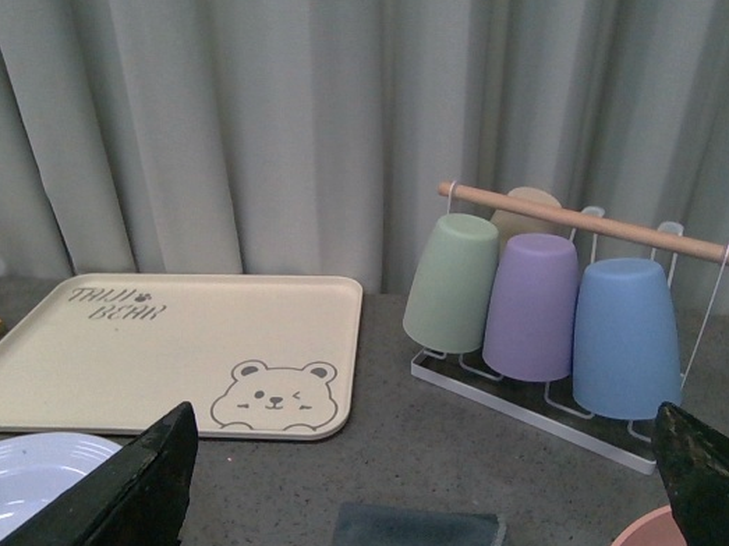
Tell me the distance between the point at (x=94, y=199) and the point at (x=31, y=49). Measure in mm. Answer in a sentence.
I'd say 169 millimeters.
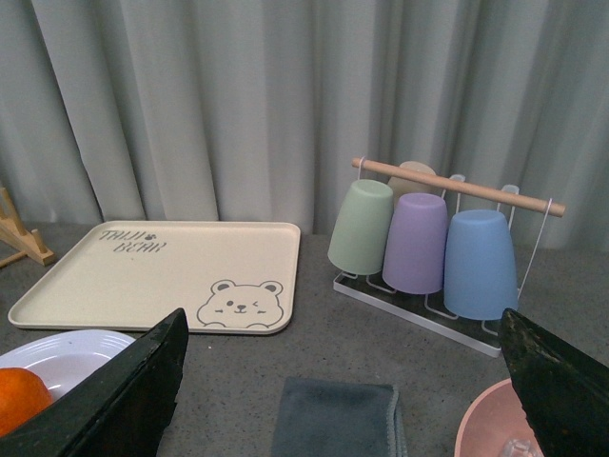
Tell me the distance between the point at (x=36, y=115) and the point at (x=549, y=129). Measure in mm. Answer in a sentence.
I'd say 832 millimeters.
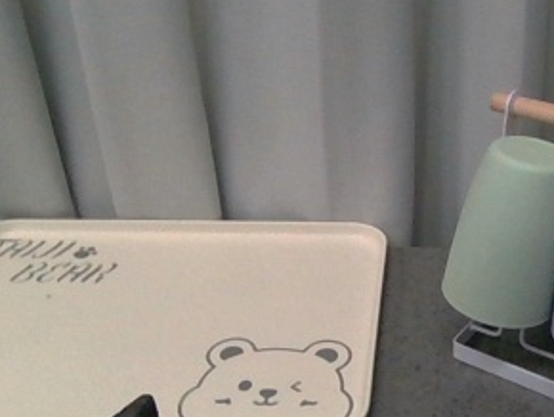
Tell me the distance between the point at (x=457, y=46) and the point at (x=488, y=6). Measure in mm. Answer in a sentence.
I'd say 44 millimeters.
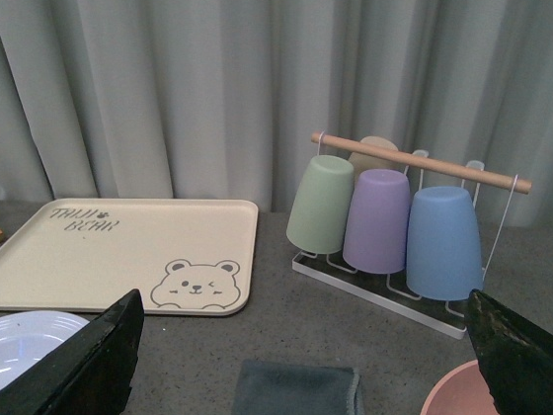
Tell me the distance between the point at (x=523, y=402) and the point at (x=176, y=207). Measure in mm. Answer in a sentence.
I'd say 647 millimeters.
